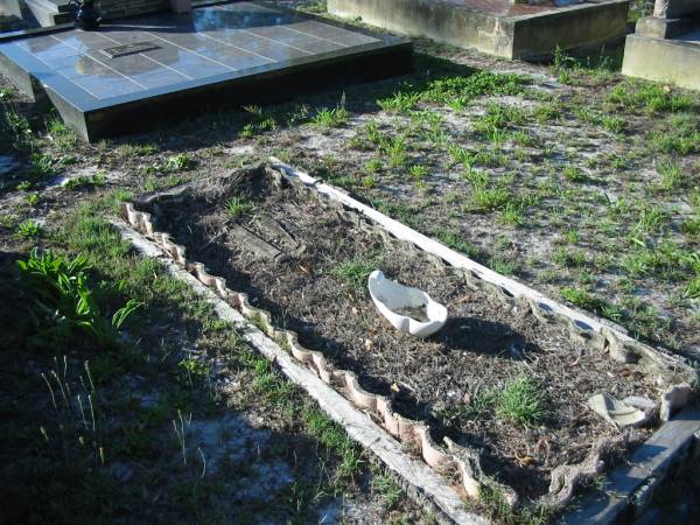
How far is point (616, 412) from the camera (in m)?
3.514
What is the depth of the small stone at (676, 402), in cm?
347.5
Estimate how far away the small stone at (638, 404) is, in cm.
353.9
